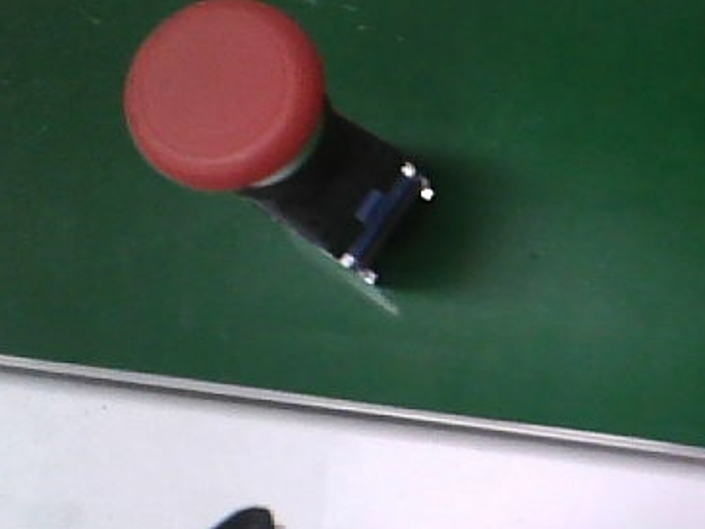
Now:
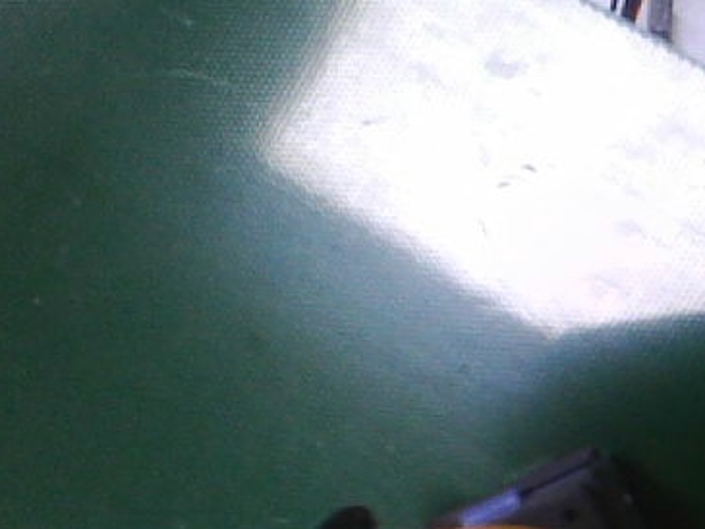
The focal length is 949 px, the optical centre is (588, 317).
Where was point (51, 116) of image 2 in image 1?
out of view
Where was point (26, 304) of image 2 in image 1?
out of view
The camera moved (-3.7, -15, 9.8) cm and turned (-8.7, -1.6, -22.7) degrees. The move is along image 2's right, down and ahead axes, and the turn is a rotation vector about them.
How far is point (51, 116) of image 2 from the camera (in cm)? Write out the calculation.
Match in image 1: out of view, so can't triangulate
Estimated depth ≈ 15.8 cm
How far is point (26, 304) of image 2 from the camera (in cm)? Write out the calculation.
Match in image 1: out of view, so can't triangulate
Estimated depth ≈ 15.6 cm
